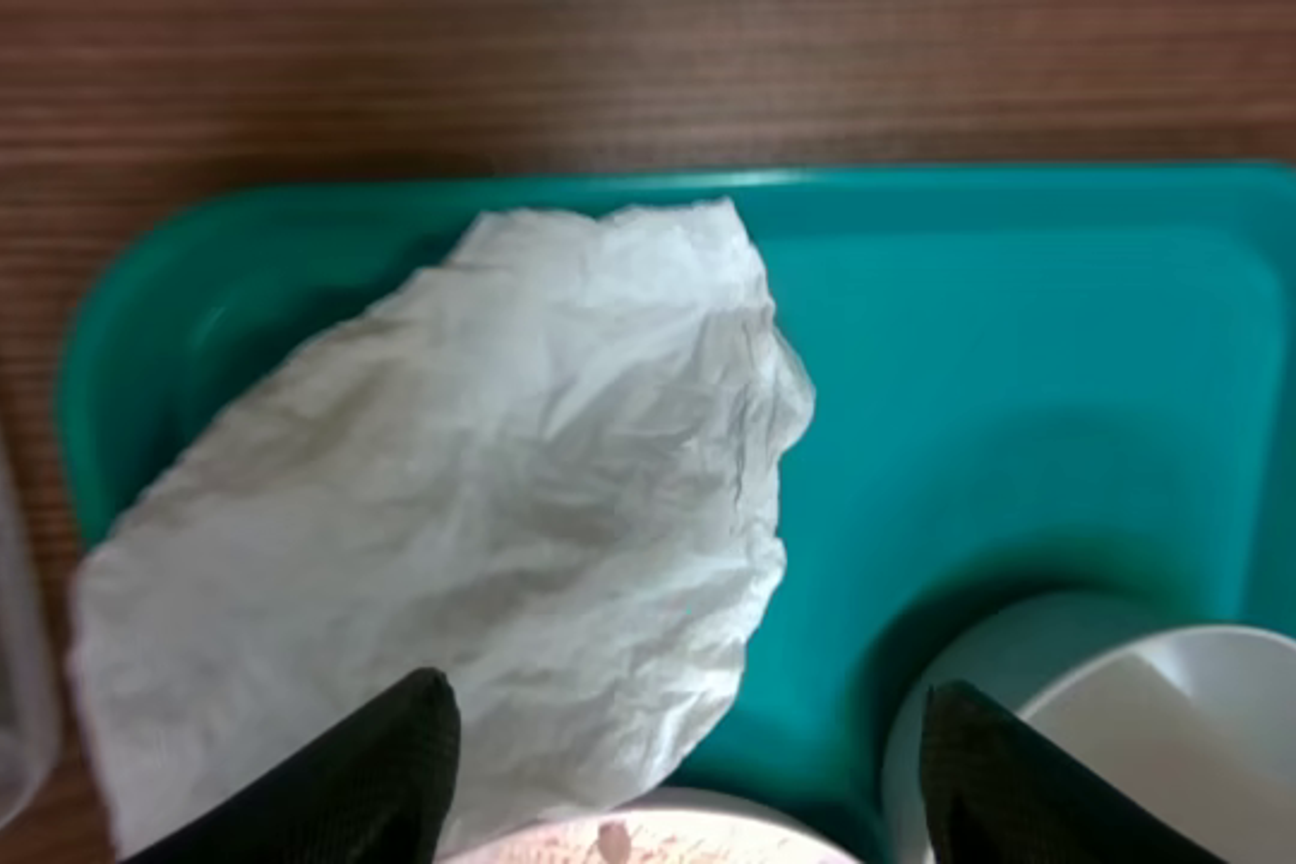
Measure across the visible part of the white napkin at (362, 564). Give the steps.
Real span ~ 15.1 cm
Edge pixels: (75, 646), (795, 441)
Span in pixels = sqrt((795 - 75)**2 + (646 - 441)**2) = 749 px
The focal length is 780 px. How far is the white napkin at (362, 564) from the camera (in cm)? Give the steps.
Depth = focal length * real span / span in pixels = 780 * 15.1 / 749 = 15.7 cm
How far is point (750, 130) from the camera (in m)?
0.173
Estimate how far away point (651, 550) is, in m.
0.175
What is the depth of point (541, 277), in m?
0.156
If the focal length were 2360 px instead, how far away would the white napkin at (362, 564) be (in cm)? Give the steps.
Depth = focal length * real span / span in pixels = 2360 * 15.1 / 749 = 47.6 cm
